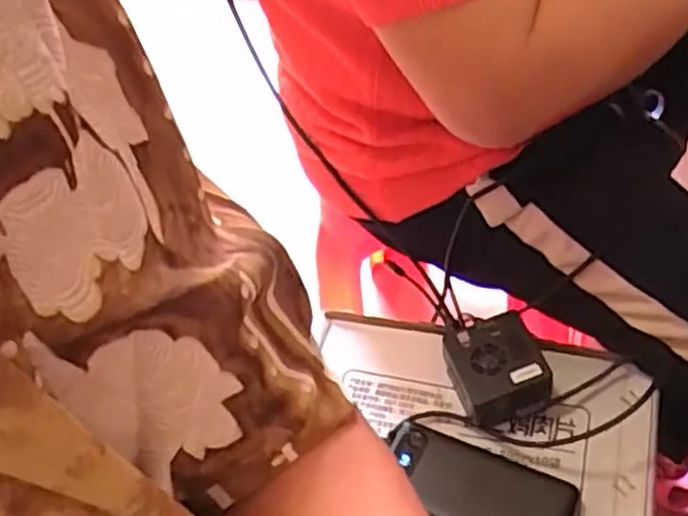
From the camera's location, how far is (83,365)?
0.21 m

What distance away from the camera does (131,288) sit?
214mm

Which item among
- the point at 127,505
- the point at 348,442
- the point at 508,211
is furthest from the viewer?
the point at 508,211

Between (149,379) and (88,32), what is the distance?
9.9cm

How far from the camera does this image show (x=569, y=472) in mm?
597

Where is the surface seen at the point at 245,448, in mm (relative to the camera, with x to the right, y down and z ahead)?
(-32, 64, 253)

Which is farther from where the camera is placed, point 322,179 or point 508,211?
point 322,179

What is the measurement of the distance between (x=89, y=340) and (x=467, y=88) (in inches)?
13.49

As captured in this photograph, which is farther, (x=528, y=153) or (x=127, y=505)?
(x=528, y=153)

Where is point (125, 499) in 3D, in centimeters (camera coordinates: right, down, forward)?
(-5.6, 6.4, 20.4)

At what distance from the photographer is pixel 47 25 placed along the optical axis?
0.640 ft

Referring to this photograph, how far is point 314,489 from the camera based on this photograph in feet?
0.86

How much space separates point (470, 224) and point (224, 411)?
432 mm

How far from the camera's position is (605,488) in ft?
1.91

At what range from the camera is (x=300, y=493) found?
0.26 metres

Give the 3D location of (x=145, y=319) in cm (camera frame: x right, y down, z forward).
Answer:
(-5.3, 1.7, 21.6)

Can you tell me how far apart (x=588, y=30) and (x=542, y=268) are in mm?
218

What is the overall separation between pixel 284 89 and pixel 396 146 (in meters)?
0.12

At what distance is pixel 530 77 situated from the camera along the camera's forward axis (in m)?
0.49

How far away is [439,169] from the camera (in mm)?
647

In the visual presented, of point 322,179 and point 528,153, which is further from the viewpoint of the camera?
point 322,179

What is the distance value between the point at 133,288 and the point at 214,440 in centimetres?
6.7

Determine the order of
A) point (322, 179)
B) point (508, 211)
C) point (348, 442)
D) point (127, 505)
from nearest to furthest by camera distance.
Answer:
1. point (127, 505)
2. point (348, 442)
3. point (508, 211)
4. point (322, 179)
